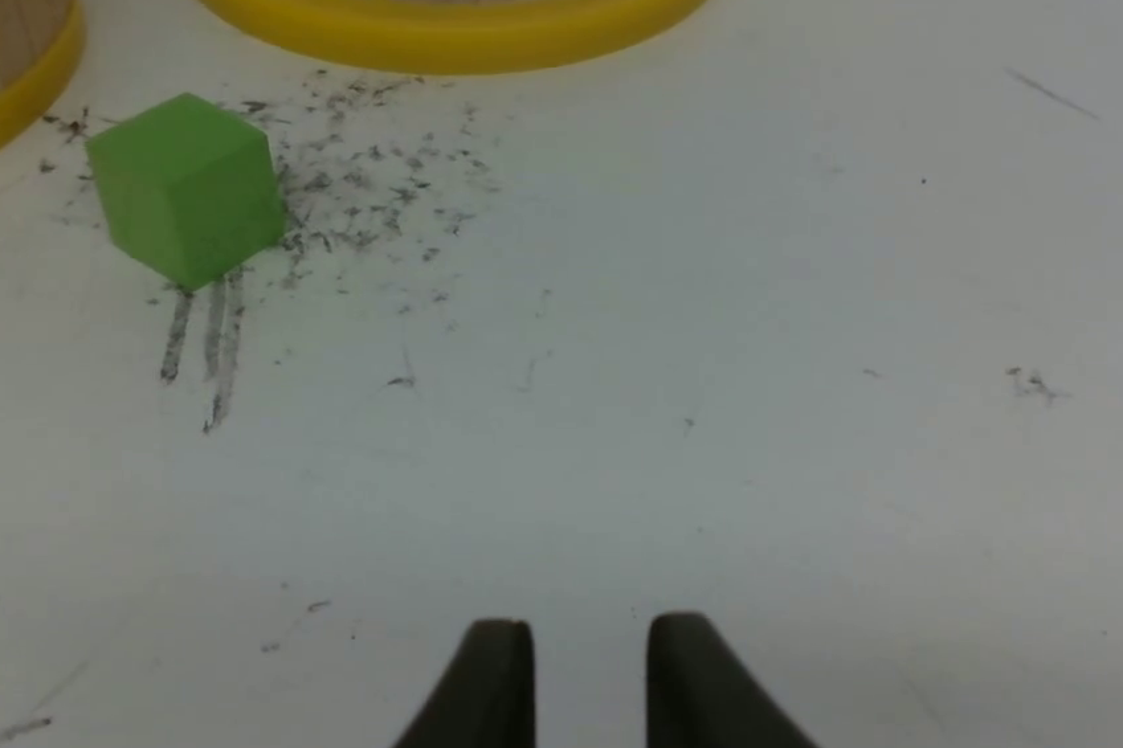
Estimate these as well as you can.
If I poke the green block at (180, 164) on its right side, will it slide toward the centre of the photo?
no
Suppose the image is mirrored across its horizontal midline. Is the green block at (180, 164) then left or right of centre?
left
